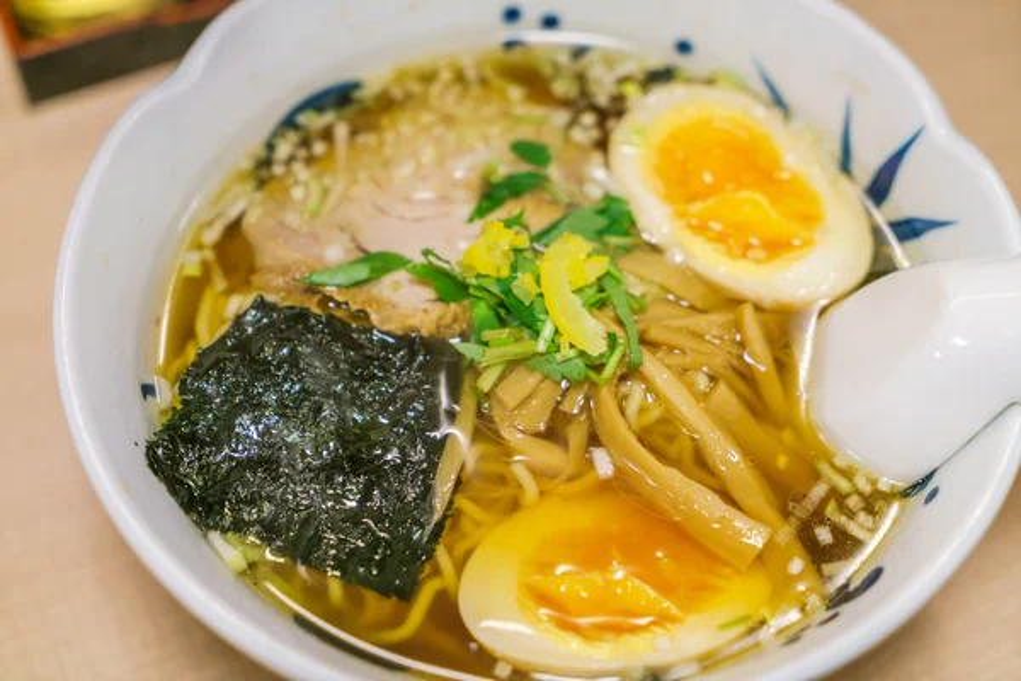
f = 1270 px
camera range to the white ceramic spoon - 21.6 cm
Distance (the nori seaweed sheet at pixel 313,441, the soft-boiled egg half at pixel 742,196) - 9.9 cm
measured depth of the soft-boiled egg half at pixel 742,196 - 25.6 cm
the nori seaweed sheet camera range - 22.5 cm
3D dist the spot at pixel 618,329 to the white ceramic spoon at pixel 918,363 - 5.4 cm
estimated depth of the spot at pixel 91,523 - 23.7 cm
